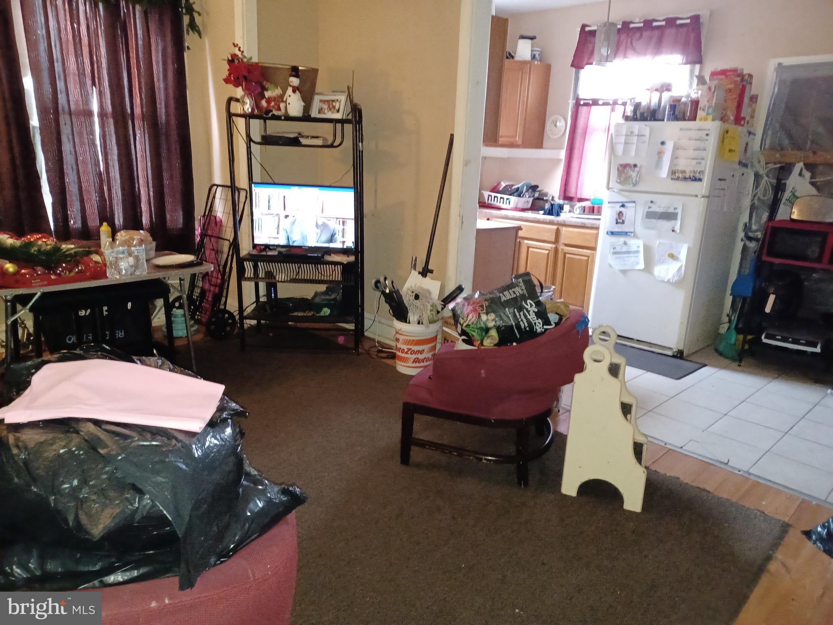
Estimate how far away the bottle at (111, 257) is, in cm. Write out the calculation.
Endpoints: (109, 240), (111, 278)
Real span ≈ 20.9 cm
Apparent span = √((111 - 109)² + (278 - 240)²) = 38 px
Focal length ≈ 600 px
Distance from the camera = focal length × real span / apparent span = 600 × 20.9 / 38 = 330.0 cm
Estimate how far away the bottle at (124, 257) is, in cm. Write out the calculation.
Endpoints: (124, 242), (127, 276)
Real span ≈ 19.4 cm
Apparent span = √((127 - 124)² + (276 - 242)²) = 34 px
Distance from the camera = focal length × real span / apparent span = 600 × 19.4 / 34 = 342.4 cm
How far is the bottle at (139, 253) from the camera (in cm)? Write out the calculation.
Endpoints: (136, 237), (140, 275)
Real span ≈ 21.9 cm
Apparent span = √((140 - 136)² + (275 - 237)²) = 38 px
Distance from the camera = focal length × real span / apparent span = 600 × 21.9 / 38 = 345.8 cm
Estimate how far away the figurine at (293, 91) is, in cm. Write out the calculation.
Endpoints: (292, 66), (295, 116)
Real span ≈ 32.8 cm
Apparent span = √((295 - 292)² + (116 - 66)²) = 50 px
Distance from the camera = focal length × real span / apparent span = 600 × 32.8 / 50 = 393.6 cm
